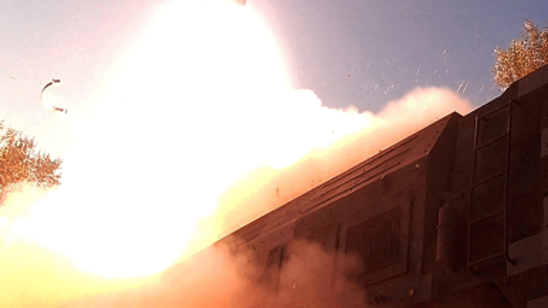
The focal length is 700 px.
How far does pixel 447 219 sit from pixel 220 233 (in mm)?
10472

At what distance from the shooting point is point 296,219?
33.0ft

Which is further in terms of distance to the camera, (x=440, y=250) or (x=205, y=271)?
(x=205, y=271)

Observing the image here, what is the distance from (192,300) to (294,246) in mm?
2841

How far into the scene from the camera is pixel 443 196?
7.53 metres

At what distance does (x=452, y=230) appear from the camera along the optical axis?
714cm

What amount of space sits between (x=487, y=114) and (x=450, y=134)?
23.3 inches

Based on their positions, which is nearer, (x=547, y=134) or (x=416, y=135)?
(x=547, y=134)

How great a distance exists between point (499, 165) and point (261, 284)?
4.46m

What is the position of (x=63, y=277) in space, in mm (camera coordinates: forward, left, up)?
(15269, 4235, -2500)

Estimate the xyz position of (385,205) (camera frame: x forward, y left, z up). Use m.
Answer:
(8.27, -1.32, -0.61)

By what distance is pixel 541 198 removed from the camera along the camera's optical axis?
20.6 feet

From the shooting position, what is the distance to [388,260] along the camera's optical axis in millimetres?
7891

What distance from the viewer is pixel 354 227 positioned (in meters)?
8.69

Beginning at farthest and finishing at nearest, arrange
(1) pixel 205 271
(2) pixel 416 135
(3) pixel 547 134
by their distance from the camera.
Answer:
(1) pixel 205 271 → (2) pixel 416 135 → (3) pixel 547 134

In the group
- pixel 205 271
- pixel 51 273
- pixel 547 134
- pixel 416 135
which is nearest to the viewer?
pixel 547 134

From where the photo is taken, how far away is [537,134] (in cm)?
668

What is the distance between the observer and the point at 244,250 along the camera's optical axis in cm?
1120

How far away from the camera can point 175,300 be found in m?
12.3

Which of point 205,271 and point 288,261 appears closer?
point 288,261

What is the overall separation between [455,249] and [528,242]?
0.99 m

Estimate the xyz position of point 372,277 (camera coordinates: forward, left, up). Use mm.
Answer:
(8023, -1129, -1405)

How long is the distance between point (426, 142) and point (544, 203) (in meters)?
2.03
